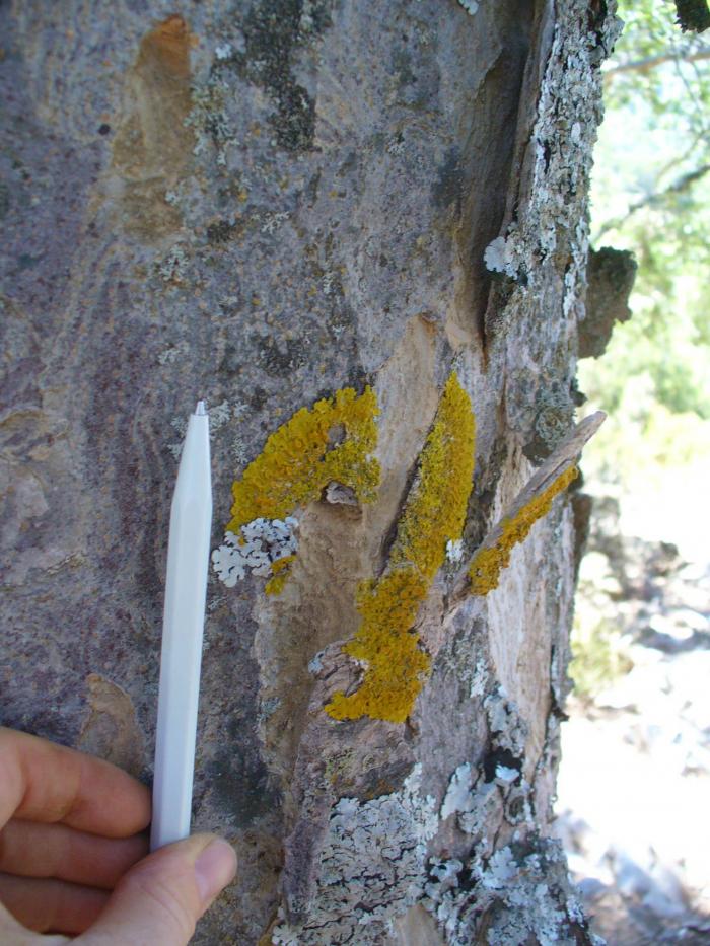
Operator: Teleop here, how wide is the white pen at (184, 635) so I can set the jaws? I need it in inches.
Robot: 0.4 inches
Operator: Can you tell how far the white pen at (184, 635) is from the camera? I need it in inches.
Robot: 11.7 inches
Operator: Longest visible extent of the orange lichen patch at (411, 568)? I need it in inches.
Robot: 3.6 inches
